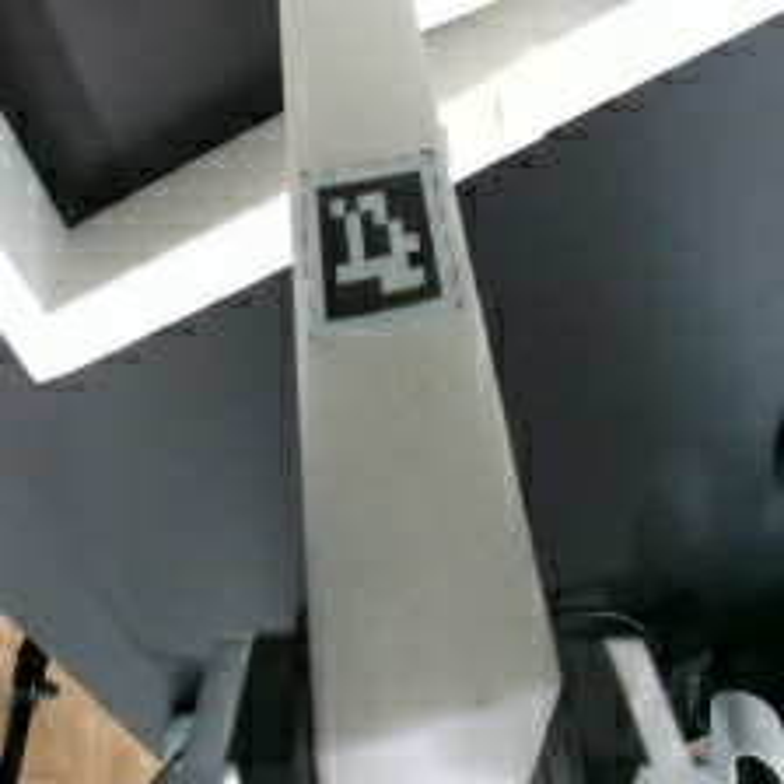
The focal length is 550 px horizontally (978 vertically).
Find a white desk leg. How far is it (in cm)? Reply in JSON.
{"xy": [435, 656], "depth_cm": 7.4}
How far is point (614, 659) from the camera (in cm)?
8.1
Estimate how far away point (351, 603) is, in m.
0.077
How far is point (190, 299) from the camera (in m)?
0.227
